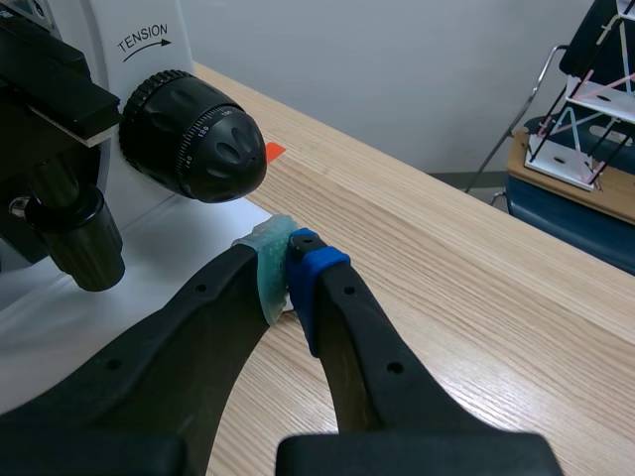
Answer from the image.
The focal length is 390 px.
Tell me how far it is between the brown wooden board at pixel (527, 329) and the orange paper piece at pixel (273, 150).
In the real scene, the brown wooden board at pixel (527, 329) and the orange paper piece at pixel (273, 150) are separated by 279 mm, point to point.
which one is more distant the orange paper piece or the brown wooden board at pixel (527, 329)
Seen from the camera, of the orange paper piece and the brown wooden board at pixel (527, 329) the further one is the orange paper piece.
